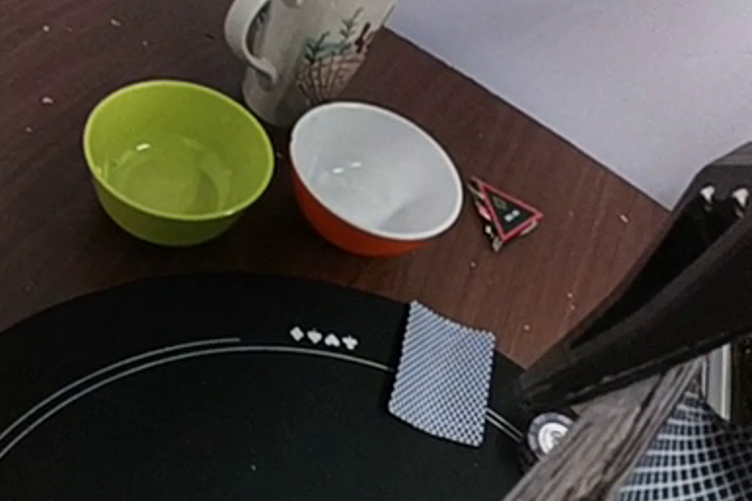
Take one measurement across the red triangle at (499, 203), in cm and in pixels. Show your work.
Physical size ≈ 5.2 cm
Edge pixels: (488, 183), (520, 237)
Size in pixels = √((520 - 488)² + (237 - 183)²) = 63 px
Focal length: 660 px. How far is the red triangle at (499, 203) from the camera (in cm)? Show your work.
Distance from the camera = focal length × physical size / size in pixels = 660 × 5.2 / 63 = 54.5 cm
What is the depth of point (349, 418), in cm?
35.0
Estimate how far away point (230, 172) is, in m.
0.400
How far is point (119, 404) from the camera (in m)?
0.297
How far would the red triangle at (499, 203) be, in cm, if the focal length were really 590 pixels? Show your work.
Distance from the camera = focal length × physical size / size in pixels = 590 × 5.2 / 63 = 48.7 cm
